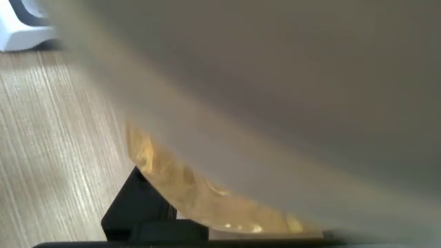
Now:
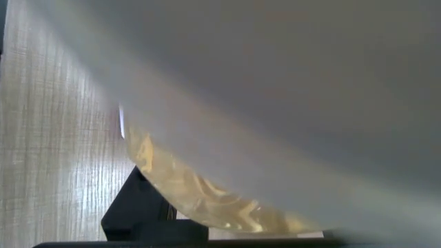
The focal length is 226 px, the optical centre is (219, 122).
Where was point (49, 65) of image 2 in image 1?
out of view
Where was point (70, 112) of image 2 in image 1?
out of view
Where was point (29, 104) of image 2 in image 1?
out of view
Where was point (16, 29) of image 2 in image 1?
out of view
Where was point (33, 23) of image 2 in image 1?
out of view
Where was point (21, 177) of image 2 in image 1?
out of view
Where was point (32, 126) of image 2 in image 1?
out of view
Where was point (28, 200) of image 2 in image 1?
out of view
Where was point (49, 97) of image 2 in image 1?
out of view
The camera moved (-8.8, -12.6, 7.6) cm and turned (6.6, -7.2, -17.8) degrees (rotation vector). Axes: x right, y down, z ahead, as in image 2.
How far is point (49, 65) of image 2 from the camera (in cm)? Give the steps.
Match in image 1: out of view, so can't triangulate
Depth by eye ≈ 17.7 cm
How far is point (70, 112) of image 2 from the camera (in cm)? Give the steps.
Match in image 1: out of view, so can't triangulate
Depth by eye ≈ 18.6 cm
